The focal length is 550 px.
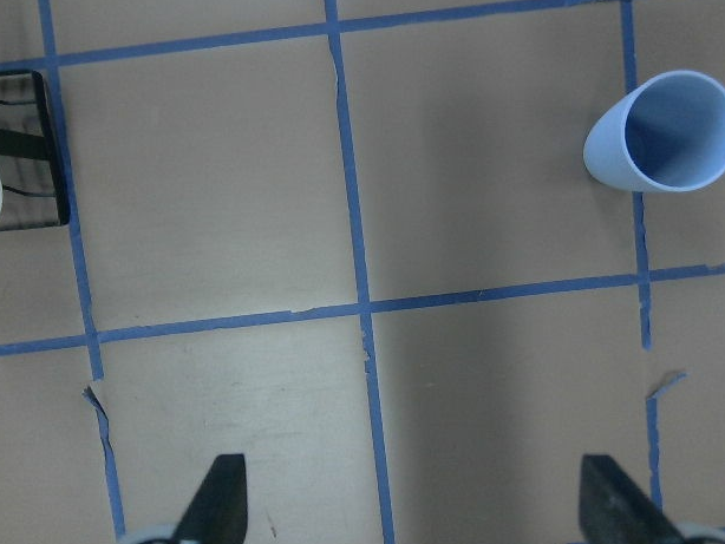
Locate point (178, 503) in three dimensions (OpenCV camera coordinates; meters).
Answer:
(-0.164, 0.207, 0.492)

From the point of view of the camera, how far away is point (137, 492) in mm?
492

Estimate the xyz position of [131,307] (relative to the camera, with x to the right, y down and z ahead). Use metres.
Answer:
(-0.200, 0.031, 0.475)

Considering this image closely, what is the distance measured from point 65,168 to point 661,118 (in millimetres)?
486

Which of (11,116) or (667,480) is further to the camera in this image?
(667,480)

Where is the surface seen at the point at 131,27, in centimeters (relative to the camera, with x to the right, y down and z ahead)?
(-19.1, -20.3, 45.2)

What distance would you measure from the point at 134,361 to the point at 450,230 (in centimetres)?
29.8

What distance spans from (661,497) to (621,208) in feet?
0.859

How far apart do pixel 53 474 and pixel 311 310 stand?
0.275 meters

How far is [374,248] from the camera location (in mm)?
467

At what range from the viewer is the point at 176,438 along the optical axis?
0.486m

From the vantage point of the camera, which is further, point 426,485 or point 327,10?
point 426,485

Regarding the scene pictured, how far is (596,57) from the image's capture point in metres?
0.450

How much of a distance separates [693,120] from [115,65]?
0.454 metres

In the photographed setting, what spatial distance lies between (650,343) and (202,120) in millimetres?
429

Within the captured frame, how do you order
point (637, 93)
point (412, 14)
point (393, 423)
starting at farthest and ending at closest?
point (393, 423) → point (412, 14) → point (637, 93)

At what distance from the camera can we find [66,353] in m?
0.480

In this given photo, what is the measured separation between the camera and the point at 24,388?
1.586ft

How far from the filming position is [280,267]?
47.0cm

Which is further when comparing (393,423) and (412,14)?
(393,423)

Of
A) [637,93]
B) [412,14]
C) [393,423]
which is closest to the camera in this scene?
[637,93]

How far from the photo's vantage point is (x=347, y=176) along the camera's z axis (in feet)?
1.516

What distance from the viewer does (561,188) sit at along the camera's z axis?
460mm
